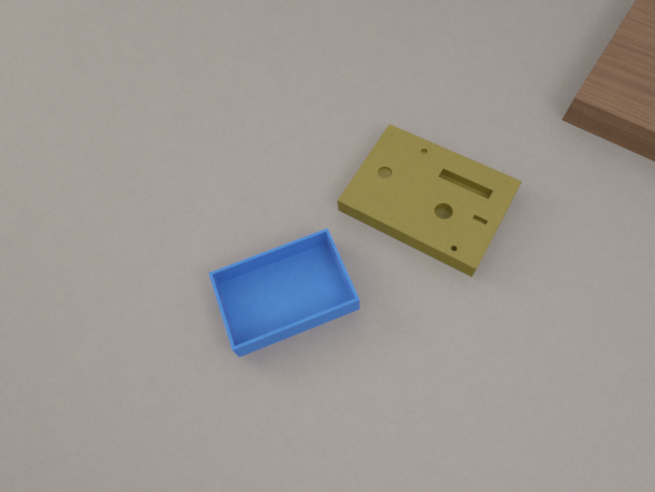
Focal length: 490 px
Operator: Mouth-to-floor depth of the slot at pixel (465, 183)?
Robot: 1 cm
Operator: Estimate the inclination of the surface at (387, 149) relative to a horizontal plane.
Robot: 0 degrees
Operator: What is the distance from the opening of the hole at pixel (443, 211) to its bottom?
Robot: 1 cm
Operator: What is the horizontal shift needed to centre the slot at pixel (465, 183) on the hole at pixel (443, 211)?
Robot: 3 cm
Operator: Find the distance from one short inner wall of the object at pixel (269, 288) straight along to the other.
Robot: 10 cm
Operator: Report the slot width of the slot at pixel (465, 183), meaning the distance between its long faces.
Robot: 1 cm
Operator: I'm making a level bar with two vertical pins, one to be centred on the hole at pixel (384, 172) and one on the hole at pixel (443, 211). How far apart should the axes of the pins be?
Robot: 6 cm
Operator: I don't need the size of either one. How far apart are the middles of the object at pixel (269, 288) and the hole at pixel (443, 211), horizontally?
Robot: 15 cm
